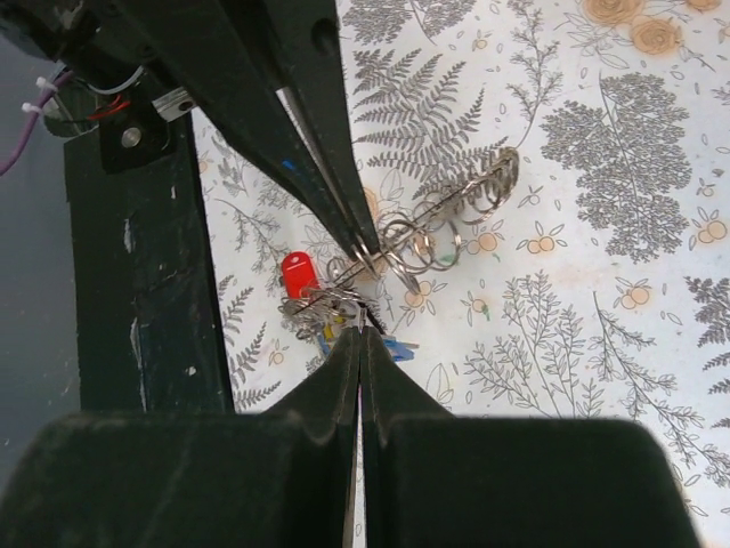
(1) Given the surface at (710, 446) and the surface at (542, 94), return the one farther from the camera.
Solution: the surface at (542, 94)
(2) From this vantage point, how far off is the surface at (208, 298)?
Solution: 33.8 centimeters
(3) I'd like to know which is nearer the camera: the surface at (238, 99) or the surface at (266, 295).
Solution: the surface at (238, 99)
